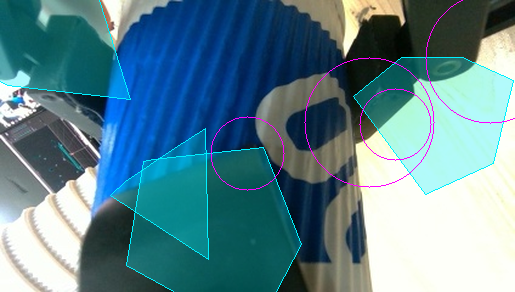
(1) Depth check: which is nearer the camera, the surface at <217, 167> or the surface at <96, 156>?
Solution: surface at <217, 167>
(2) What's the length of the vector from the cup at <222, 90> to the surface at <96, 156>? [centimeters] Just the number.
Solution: 193.7
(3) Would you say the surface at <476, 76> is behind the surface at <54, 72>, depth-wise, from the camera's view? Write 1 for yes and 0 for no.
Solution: 1
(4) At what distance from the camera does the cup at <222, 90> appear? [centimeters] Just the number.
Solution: 5.0
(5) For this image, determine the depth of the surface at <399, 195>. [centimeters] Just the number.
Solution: 20.0
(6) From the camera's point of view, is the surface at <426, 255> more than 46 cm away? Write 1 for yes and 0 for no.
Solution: 0
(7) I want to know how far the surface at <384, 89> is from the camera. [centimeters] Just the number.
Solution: 6.2
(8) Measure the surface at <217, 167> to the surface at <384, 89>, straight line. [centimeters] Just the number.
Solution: 4.4
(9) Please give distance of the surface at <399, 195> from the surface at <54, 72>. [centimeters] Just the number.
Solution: 21.6
